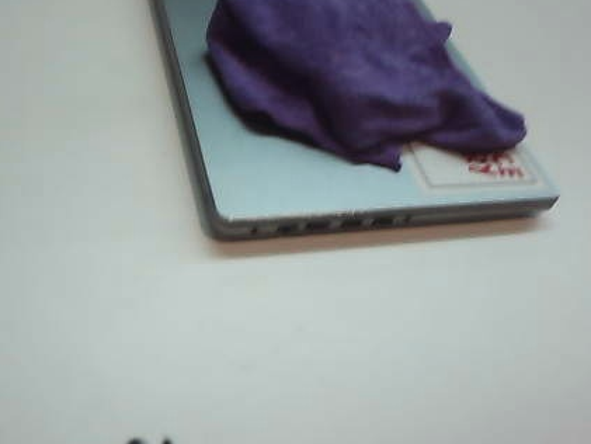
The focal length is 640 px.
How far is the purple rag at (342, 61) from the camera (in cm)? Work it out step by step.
Real size: about 22.2 cm
Endpoints: (216, 7), (521, 138)
Size in pixels = sqrt((521 - 216)^2 + (138 - 7)^2) = 332 px
Depth = focal length * real size / size in pixels = 640 * 22.2 / 332 = 42.8 cm
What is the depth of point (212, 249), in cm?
37.5
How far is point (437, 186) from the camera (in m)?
0.404
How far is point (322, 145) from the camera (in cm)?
41.2
